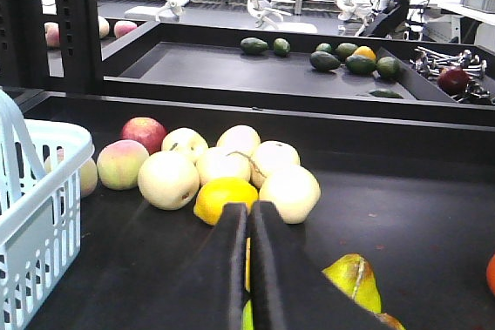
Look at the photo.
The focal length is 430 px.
Robot, how far are your fingertips from the basket handle? Tell me briefly. Answer: Around 28.5 cm to the basket handle.
